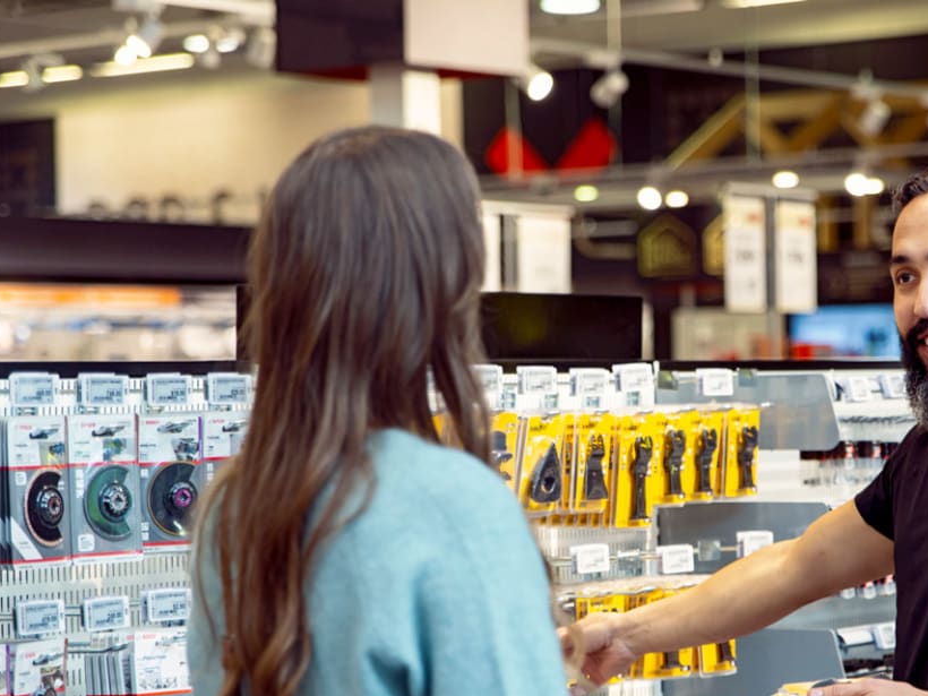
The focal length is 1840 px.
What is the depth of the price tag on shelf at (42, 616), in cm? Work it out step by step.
Edges: (14, 618), (64, 618)
Real span ≈ 7.9 cm
Apparent span = 64 - 14 = 50 px
Distance from the camera = focal length × real span / apparent span = 1840 × 7.9 / 50 = 290.7 cm
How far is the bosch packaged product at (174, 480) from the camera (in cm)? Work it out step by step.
Edges: (168, 413), (174, 546)
Real span ≈ 21.7 cm
Apparent span = √((174 - 168)² + (546 - 413)²) = 133 px
Distance from the camera = focal length × real span / apparent span = 1840 × 21.7 / 133 = 300.2 cm
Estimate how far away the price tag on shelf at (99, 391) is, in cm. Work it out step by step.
Edges: (77, 391), (127, 391)
Real span ≈ 8.0 cm
Apparent span = 127 - 77 = 50 px
Distance from the camera = focal length × real span / apparent span = 1840 × 8.0 / 50 = 294.4 cm
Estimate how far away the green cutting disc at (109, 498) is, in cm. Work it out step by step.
Edges: (113, 464), (113, 542)
Real span ≈ 12.4 cm
Apparent span = 542 - 464 = 78 px
Distance from the camera = focal length × real span / apparent span = 1840 × 12.4 / 78 = 292.5 cm
